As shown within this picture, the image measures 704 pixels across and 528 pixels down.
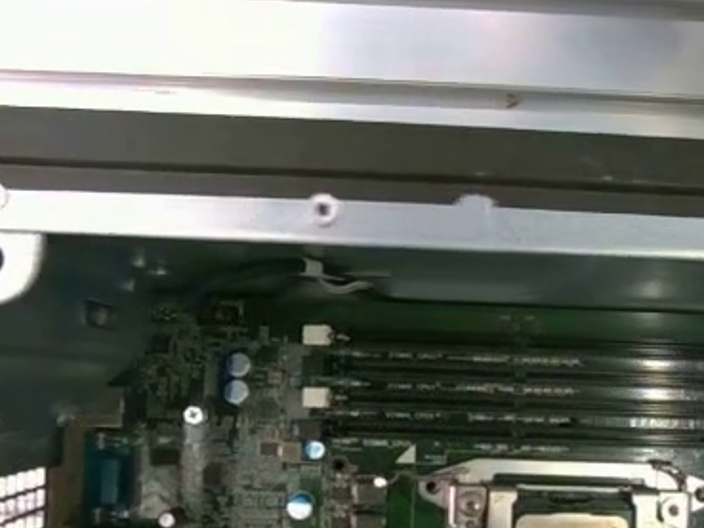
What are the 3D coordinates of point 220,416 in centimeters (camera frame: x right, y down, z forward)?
(-4.5, 5.2, 25.6)

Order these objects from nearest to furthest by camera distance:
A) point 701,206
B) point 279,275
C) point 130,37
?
point 701,206, point 279,275, point 130,37

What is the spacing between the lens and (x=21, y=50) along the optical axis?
300 mm

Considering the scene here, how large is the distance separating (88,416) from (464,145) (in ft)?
0.540

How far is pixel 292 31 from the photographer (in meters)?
0.302

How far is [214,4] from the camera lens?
30.3 cm

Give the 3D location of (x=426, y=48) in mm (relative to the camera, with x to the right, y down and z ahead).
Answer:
(29, -83, 302)

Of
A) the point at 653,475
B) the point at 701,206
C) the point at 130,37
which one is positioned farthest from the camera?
the point at 130,37

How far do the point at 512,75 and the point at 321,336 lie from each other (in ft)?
0.439

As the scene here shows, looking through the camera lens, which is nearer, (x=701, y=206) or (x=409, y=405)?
(x=701, y=206)

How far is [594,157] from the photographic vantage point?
11.4cm

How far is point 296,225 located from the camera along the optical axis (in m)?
0.114

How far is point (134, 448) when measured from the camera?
253mm

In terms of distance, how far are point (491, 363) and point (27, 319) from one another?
0.159 meters

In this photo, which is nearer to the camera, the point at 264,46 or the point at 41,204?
the point at 41,204

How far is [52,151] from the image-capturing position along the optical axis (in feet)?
0.376

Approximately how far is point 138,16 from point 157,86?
0.092ft

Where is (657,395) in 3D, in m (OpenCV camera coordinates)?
(0.105, 0.045, 0.254)

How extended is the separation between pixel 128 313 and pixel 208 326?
5.9 centimetres

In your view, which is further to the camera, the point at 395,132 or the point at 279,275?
the point at 279,275

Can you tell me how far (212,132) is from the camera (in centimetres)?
11.5

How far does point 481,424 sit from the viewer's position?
0.832ft

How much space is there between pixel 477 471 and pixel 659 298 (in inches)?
3.25
